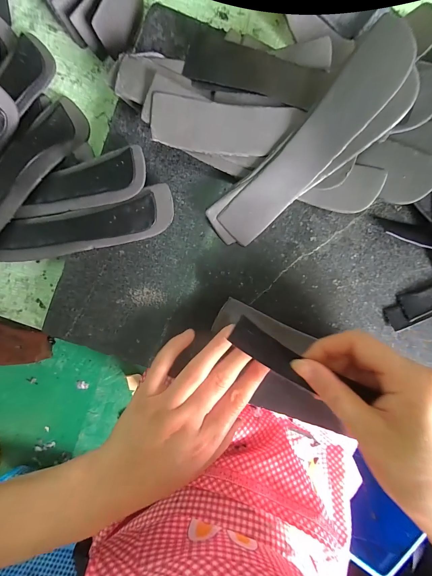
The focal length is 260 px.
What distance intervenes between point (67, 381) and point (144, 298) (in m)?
0.972

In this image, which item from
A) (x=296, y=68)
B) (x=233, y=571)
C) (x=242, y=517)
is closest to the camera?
(x=233, y=571)

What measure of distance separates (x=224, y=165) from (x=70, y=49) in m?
0.188

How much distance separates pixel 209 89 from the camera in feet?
0.708

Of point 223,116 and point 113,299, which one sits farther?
point 113,299

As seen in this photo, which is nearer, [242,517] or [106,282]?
[106,282]

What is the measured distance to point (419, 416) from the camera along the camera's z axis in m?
0.149

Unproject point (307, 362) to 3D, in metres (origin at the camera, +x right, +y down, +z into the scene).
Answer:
(0.064, 0.052, 0.185)

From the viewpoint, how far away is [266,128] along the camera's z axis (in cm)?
21.0

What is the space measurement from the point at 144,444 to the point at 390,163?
293mm

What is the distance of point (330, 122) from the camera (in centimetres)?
19.8

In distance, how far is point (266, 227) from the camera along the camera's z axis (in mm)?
233

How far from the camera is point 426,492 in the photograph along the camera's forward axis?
14.8cm

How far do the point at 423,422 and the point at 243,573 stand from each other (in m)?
0.169

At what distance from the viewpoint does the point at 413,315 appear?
0.780 feet

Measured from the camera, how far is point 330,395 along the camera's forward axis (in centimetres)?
17.7

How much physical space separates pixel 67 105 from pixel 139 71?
85 millimetres

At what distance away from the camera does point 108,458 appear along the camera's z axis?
20.2 cm

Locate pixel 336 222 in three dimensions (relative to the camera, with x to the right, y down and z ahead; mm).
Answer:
(108, -59, 238)

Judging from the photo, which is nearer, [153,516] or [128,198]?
[128,198]

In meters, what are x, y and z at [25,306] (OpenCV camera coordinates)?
(-0.185, 0.018, 0.256)

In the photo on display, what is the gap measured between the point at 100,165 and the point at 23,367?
1.065 metres

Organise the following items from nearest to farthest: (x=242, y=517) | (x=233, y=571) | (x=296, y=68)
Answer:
(x=233, y=571), (x=296, y=68), (x=242, y=517)
